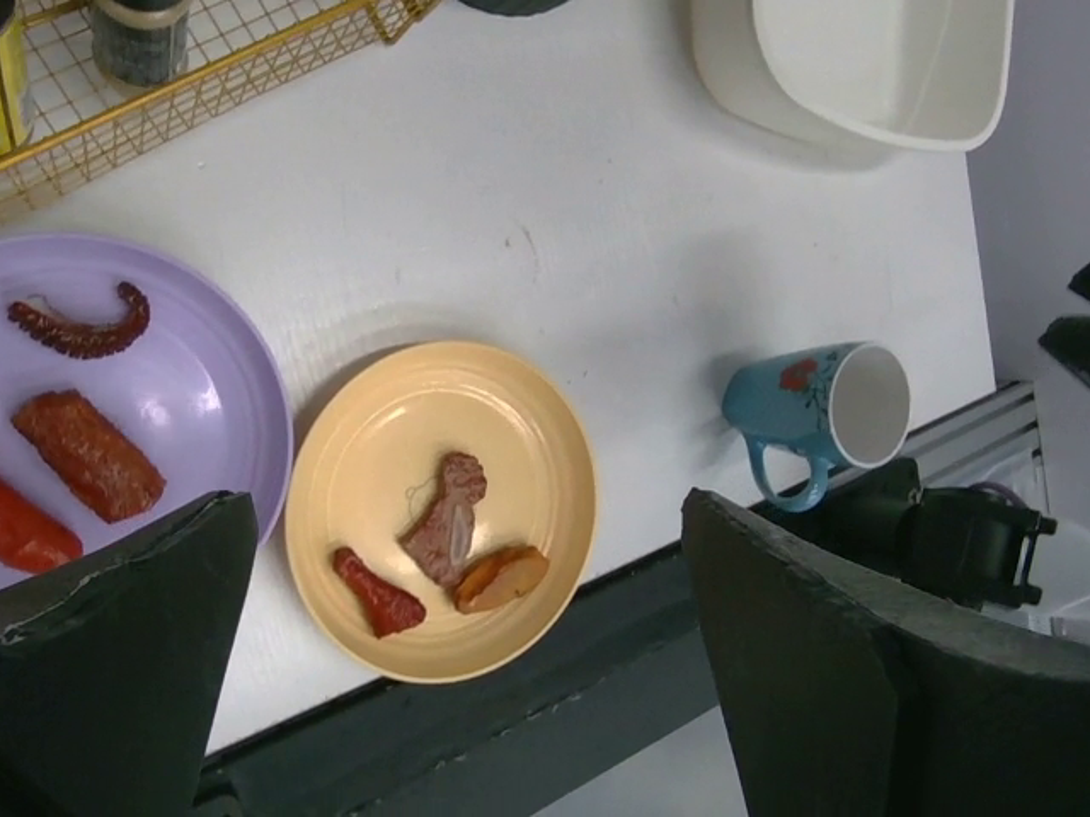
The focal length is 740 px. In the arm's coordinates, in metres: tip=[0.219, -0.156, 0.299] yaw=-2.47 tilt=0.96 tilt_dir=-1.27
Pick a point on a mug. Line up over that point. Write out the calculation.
Mug: at (816, 400)
Going straight down, the gripper lands at: (233, 445)
Offset right in the picture ≈ 0.339 m
Offset up in the picture ≈ 0.025 m
Picture right, in the arm's axes = (cos(yaw), sin(yaw)) = (cos(-2.47), sin(-2.47)) = (-0.783, -0.622)
Picture up, in the arm's axes = (-sin(yaw), cos(yaw)) = (0.622, -0.783)
Move = offset right × picture right + offset up × picture up = 0.339 × (-0.783, -0.622) + 0.025 × (0.622, -0.783) = (-0.250, -0.230) m
Target = tip + move = (0.219, -0.156) + (-0.250, -0.230) = (-0.031, -0.386) m
Distance to move = √((-0.250)² + (-0.230)²) = 0.340 m
Lined up already (within 0.02 m)? 0.340 ≥ 0.02, so no
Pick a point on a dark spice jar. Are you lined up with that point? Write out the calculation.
Dark spice jar: at (154, 51)
Going straight down, the gripper lands at: (233, 445)
Offset right in the picture ≈ -0.046 m
Offset up in the picture ≈ 0.163 m
Picture right, in the arm's axes = (cos(yaw), sin(yaw)) = (cos(-2.47), sin(-2.47)) = (-0.783, -0.622)
Picture up, in the arm's axes = (-sin(yaw), cos(yaw)) = (0.622, -0.783)
Move = offset right × picture right + offset up × picture up = -0.046 × (-0.783, -0.622) + 0.163 × (0.622, -0.783) = (0.137, -0.099) m
Target = tip + move = (0.219, -0.156) + (0.137, -0.099) = (0.356, -0.255) m
Distance to move = √(0.137² + (-0.099)²) = 0.169 m
Lined up (within 0.02 m)? 0.169 ≥ 0.02, so no
